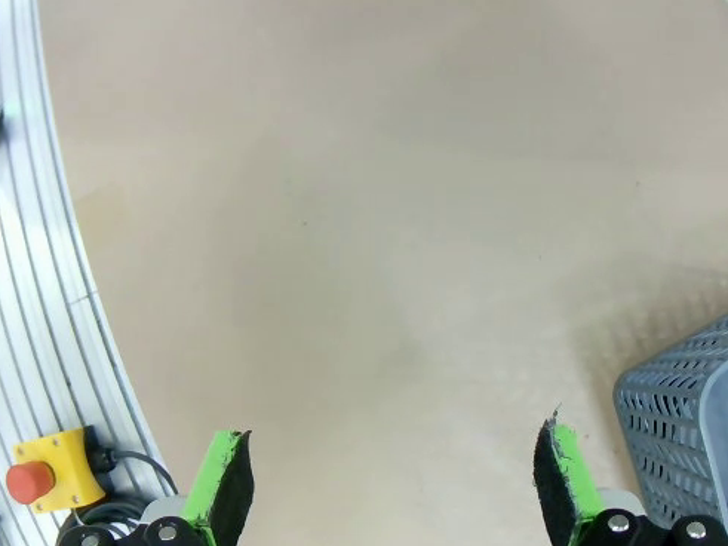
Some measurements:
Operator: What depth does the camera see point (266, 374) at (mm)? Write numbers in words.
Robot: three hundred forty-eight millimetres
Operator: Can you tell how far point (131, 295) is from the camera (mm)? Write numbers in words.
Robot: three hundred fifty-four millimetres
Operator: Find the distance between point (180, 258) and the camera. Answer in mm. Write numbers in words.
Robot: three hundred fifty-seven millimetres
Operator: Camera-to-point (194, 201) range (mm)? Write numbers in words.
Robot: three hundred sixty-one millimetres
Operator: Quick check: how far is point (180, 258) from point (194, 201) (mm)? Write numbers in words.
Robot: forty-one millimetres
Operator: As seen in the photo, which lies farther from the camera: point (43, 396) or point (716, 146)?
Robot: point (43, 396)
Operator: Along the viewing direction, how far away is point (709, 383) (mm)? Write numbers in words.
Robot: two hundred twenty-two millimetres
